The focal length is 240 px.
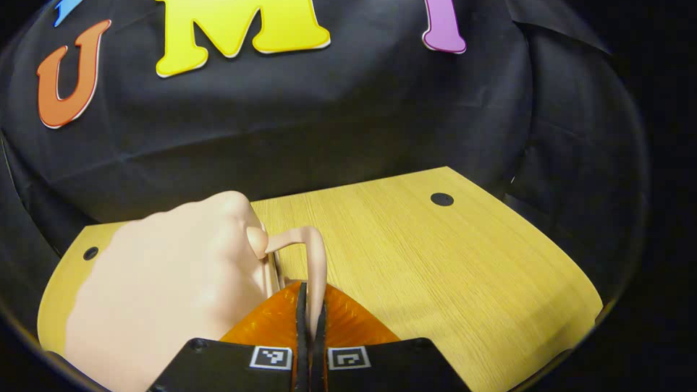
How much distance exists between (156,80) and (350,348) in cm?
52.8

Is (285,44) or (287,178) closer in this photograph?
(285,44)

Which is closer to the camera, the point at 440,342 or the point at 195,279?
the point at 195,279

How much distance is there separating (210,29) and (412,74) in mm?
439

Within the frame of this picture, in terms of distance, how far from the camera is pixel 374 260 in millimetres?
337

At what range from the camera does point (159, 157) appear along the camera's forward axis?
0.36 metres

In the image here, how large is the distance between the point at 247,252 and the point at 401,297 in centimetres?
21.9

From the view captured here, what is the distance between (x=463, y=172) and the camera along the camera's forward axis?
0.66m

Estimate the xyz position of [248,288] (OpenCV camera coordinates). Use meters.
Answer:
(-0.061, 0.068, 0.126)

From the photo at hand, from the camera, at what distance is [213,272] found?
0.377ft

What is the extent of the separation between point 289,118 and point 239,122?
3.85 inches

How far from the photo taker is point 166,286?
0.10m

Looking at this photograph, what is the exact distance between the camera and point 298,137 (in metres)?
0.44

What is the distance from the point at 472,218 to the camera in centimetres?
41.4

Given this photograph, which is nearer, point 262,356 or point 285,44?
point 262,356

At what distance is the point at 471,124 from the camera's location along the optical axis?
0.57 m

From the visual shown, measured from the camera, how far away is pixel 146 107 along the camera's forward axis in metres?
0.29

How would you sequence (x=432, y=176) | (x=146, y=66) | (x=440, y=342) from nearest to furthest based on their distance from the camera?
(x=440, y=342) → (x=146, y=66) → (x=432, y=176)

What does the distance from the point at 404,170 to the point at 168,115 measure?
0.57 meters

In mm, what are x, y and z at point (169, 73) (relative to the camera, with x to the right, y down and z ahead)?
(-328, -268, 280)

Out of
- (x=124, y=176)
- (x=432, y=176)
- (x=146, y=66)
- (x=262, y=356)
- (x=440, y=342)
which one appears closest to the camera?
(x=262, y=356)

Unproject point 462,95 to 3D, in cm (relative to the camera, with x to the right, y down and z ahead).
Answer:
(31.1, -29.5, 50.7)

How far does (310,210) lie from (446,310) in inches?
12.86
